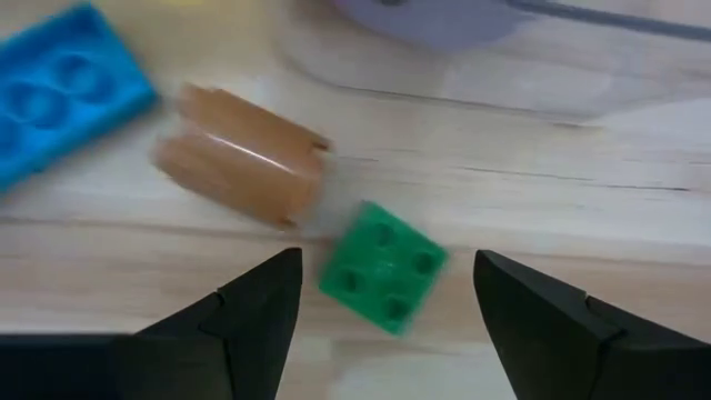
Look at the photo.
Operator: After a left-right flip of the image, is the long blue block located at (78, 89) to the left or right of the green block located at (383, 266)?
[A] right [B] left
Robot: [A]
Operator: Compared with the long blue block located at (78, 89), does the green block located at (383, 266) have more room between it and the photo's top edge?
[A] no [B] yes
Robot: [B]
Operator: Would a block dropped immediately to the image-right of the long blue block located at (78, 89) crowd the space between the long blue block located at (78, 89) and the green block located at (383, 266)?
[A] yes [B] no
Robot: [A]
